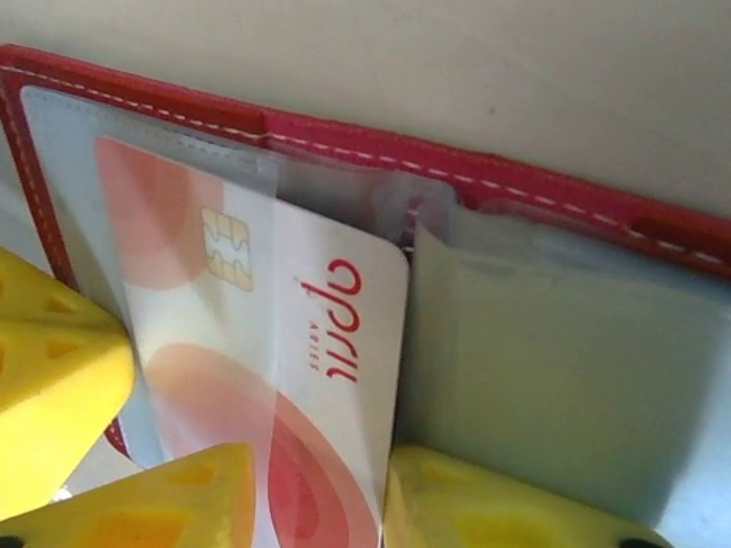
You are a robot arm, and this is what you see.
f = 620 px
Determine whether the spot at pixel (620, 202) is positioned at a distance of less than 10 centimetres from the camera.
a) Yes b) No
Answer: a
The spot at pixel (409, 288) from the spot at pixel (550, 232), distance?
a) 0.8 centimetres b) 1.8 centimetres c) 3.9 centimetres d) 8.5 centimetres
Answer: b
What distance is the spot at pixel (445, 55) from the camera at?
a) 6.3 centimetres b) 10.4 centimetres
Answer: a
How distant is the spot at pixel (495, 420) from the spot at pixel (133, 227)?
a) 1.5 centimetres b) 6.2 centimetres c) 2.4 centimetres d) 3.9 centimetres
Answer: b
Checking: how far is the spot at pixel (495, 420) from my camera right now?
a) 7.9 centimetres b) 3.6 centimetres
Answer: a
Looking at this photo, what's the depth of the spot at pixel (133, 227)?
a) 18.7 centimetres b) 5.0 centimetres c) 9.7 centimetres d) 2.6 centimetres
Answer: c
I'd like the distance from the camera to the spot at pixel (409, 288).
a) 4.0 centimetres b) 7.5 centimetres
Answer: b
